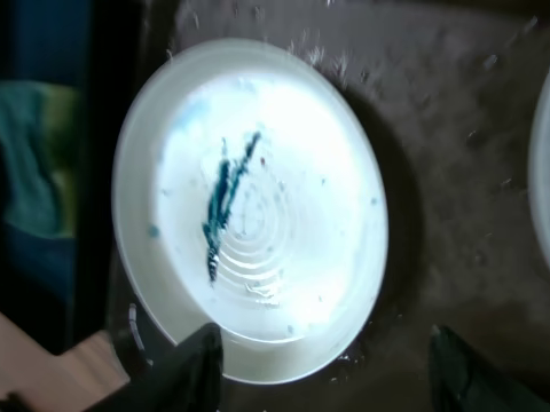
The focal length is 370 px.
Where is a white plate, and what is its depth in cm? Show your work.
Location: (235, 109)
Opposite edges: (250, 41), (250, 381)
Apparent span = 381 - 41 = 340 px
Physical span ≈ 18.9 cm
Depth = focal length · physical span / apparent span = 370 · 18.9 / 340 = 20.6 cm
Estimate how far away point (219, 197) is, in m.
0.231
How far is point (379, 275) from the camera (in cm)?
18.1
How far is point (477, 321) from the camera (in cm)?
17.2
